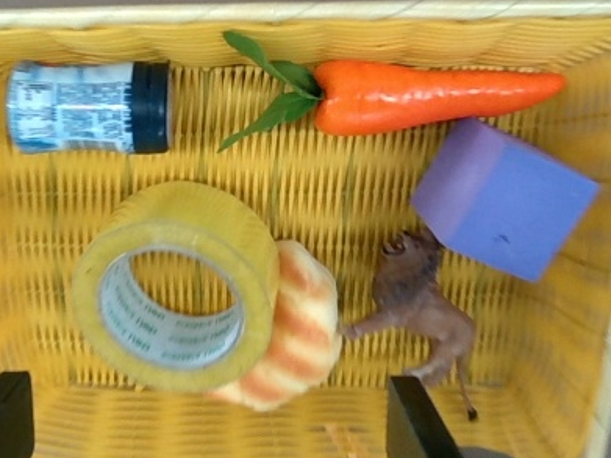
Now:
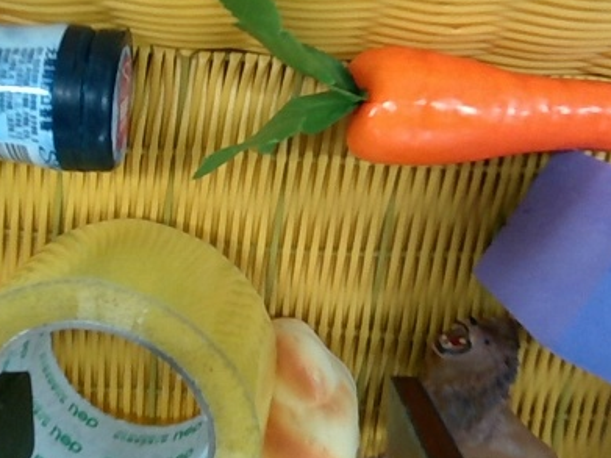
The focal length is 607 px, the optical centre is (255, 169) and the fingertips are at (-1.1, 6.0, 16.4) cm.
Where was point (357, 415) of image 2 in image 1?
[336, 300]
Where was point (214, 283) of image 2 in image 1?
[236, 219]
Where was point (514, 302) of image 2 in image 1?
[429, 219]
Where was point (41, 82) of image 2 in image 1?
[123, 103]
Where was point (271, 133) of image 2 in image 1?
[265, 121]
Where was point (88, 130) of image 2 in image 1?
[152, 130]
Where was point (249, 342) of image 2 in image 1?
[260, 254]
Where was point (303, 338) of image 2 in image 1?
[297, 251]
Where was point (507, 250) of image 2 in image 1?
[427, 185]
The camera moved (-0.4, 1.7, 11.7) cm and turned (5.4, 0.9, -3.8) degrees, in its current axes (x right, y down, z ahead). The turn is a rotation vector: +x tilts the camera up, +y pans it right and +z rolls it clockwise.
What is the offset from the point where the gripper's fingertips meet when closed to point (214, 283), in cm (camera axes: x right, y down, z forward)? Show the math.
In image 1: (236, 219)
Lens distortion: small
With the camera's turn undone = (236, 219) rotated by (-5.4, -0.9, 3.8) degrees = (221, 276)
Shift in x = 221 − 214 = 7 px, too small to triangulate
Estimated depth ≈ 21.1 cm
Right of the camera = (x − centre x) × depth ÷ focal length = (214 − 255) × 21.1 ÷ 607 = -1.4 cm
Down from the camera = (y − centre y) × depth ÷ focal length = (283 − 169) × 21.1 ÷ 607 = 4.0 cm
Offset = (right, down, depth) − fingertips = (-1.4, 4.0, 21.1) − (-1.1, 6.0, 16.4) = (-0.3, -2.0, 4.7) cm
Between the fingers? no
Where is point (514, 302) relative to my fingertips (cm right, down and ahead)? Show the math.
In image 1: (429, 219)
Lens distortion: small
With the camera's turn undone = (429, 219) rotated by (-5.4, -0.9, 3.8) degrees = (415, 288)
Shift in x = 415 − 514 = -99 px
Pixels from centre = 415 − 255 = 160 px
Depth = (focal length × move right − pixels from centre × move ahead) ÷ shift = (607 × (-0.4) − 160 × 11.7) ÷ (-99) = (-242.8 − 1872) ÷ (-99) = -2114.8 ÷ (-99) = 21.4 cm
Right of the camera = (x − centre x) × depth ÷ focal length = (514 − 255) × 21.4 ÷ 607 = 9.1 cm
Down from the camera = (y − centre y) × depth ÷ focal length = (302 − 169) × 21.4 ÷ 607 = 4.7 cm
Offset = (right, down, depth) − fingertips = (9.1, 4.7, 21.4) − (-1.1, 6.0, 16.4) = (10.2, -1.3, 5.0) cm
Between the fingers? no
